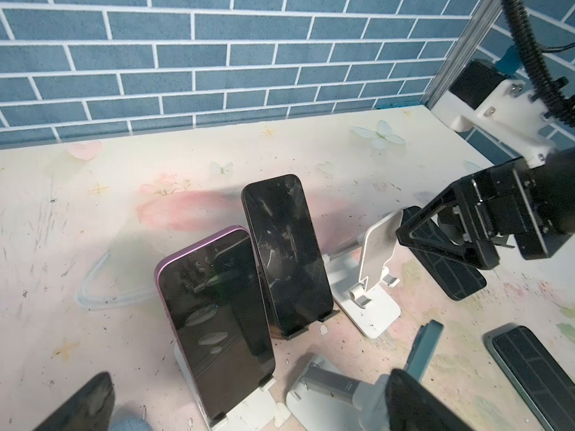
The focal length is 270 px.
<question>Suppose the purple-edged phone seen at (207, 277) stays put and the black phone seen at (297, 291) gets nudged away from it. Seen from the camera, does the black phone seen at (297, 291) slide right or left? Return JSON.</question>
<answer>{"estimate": "right"}</answer>
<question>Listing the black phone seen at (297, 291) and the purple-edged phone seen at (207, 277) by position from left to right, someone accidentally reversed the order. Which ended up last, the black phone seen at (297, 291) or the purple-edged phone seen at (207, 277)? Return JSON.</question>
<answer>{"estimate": "the purple-edged phone"}</answer>
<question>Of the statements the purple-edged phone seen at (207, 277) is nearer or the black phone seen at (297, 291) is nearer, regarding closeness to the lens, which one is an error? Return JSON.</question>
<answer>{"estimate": "the black phone is nearer"}</answer>
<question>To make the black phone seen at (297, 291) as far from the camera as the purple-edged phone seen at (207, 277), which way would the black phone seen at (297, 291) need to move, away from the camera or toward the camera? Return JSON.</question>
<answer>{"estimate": "toward the camera"}</answer>
